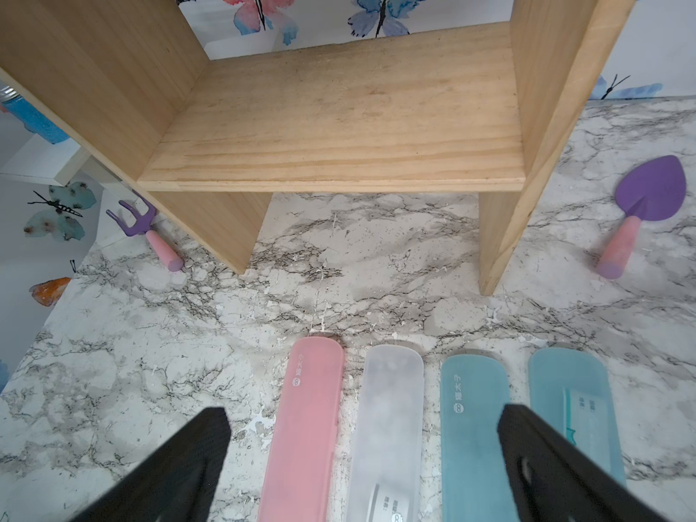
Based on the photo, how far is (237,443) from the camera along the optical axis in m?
0.383

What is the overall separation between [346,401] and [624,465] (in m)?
0.293

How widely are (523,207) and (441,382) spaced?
213 mm

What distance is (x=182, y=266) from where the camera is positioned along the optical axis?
0.531m

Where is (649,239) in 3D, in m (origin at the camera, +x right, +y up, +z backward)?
(0.397, 0.026, -0.374)

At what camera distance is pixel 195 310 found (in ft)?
1.595

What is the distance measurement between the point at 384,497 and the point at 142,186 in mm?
410

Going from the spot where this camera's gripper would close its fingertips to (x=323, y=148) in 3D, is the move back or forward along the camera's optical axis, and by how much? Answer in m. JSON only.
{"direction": "forward", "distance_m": 0.174}

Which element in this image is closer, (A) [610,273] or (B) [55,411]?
(A) [610,273]

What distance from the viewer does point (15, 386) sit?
50.0cm

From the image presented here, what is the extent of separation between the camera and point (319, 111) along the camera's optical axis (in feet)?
0.971

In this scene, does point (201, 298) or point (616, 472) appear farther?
point (201, 298)

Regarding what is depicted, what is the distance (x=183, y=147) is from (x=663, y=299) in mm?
579

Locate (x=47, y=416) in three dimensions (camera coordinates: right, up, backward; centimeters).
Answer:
(-46.1, -22.2, -46.1)

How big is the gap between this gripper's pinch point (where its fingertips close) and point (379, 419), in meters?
0.288

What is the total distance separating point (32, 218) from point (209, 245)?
46.0cm

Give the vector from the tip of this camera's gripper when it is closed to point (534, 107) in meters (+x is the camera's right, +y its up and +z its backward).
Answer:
(0.127, 0.150, -0.104)

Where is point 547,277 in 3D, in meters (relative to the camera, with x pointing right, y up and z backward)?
(0.266, -0.021, -0.383)

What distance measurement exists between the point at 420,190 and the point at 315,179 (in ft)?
0.295

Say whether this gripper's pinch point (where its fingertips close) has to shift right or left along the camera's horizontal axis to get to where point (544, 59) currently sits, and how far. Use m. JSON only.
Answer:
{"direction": "right", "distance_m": 0.124}

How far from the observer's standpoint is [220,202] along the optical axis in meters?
0.429

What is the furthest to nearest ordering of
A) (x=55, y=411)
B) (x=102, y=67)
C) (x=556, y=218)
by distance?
1. (x=55, y=411)
2. (x=556, y=218)
3. (x=102, y=67)

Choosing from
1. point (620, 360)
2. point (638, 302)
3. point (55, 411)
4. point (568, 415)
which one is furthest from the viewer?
point (55, 411)

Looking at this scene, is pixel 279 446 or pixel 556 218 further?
pixel 556 218

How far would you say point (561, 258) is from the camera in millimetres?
389

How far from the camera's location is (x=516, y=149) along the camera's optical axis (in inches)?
8.83

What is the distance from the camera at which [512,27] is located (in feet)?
0.912
